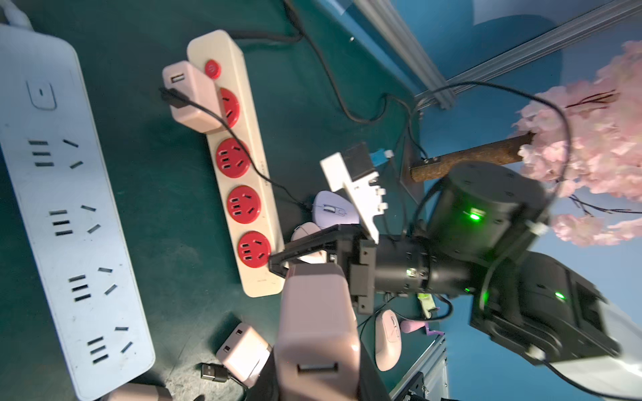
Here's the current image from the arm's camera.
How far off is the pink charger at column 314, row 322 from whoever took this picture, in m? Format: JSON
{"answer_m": 0.076}
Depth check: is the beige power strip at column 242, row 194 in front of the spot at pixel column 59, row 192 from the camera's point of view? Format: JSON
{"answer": false}
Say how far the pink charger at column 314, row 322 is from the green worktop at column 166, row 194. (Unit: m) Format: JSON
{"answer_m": 0.200}
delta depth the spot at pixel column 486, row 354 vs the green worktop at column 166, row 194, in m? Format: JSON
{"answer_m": 0.445}
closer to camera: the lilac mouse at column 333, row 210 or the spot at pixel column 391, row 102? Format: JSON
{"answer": "lilac mouse at column 333, row 210"}
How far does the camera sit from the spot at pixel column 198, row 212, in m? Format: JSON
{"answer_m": 0.227}
